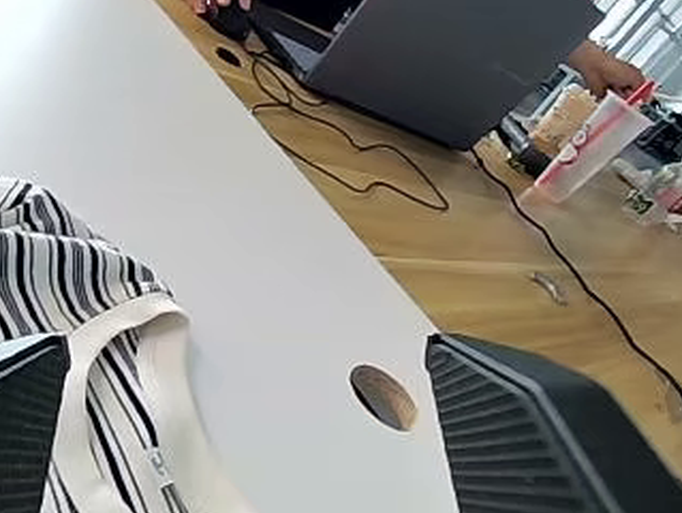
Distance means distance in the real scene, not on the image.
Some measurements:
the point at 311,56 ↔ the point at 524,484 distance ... 81 centimeters
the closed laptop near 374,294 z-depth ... not in frame
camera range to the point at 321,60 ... 75 centimeters
